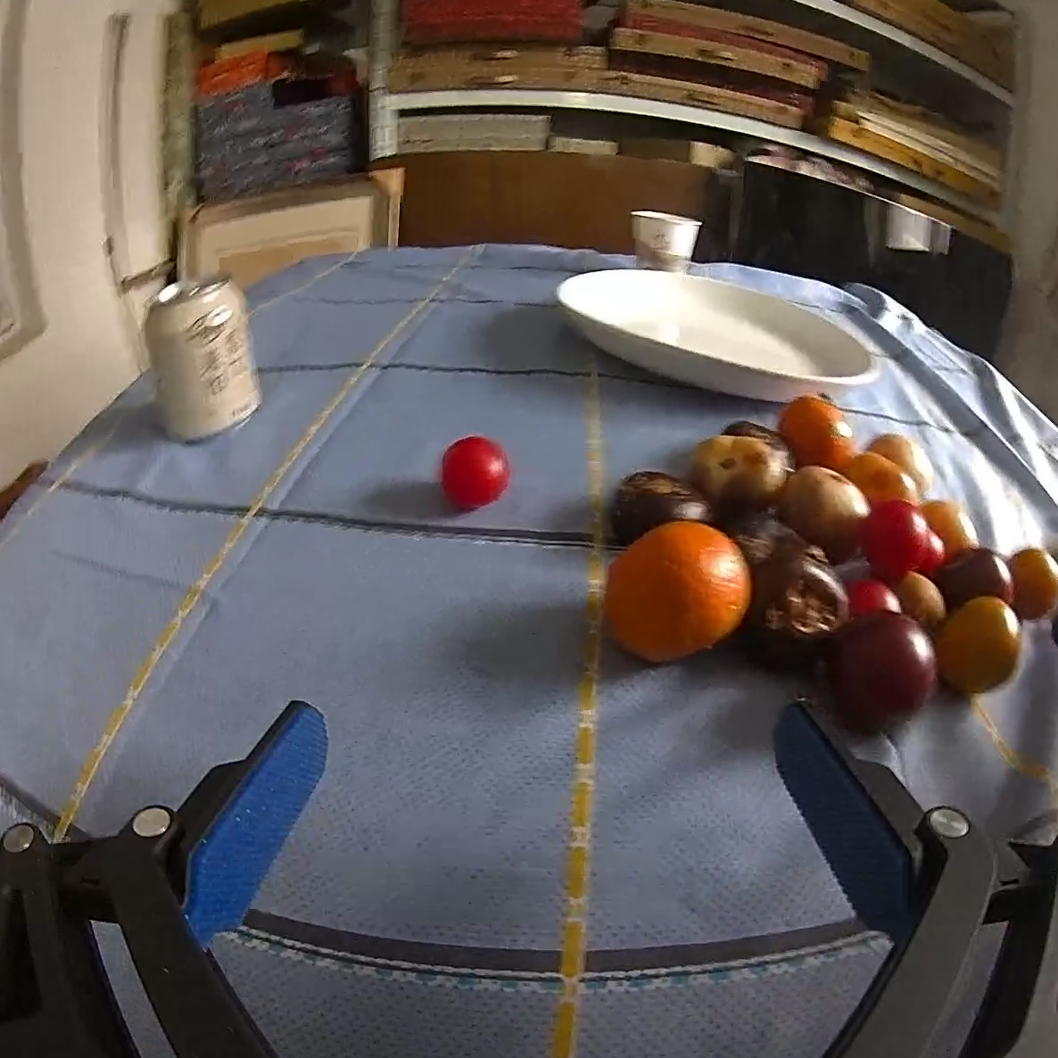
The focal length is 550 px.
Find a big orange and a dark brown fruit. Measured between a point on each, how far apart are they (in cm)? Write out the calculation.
Big orange: pixel (678, 589), depth ≈ 15.5 cm
Dark brown fruit: pixel (648, 500), depth ≈ 21.8 cm
Offset in the image plane ≈ 3.2 cm
Depth offset = 21.8 − 15.5 = 6.3 cm
Distance = √(offset in the image plane² + depth offset²) = √(3.2² + 6.3²) = 7.1 cm
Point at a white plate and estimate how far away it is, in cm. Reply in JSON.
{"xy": [713, 335], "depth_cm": 43.2}
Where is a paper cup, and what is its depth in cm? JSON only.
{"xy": [663, 238], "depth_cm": 53.1}
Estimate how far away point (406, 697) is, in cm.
16.2
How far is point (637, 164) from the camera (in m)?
1.12
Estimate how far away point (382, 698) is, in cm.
16.1
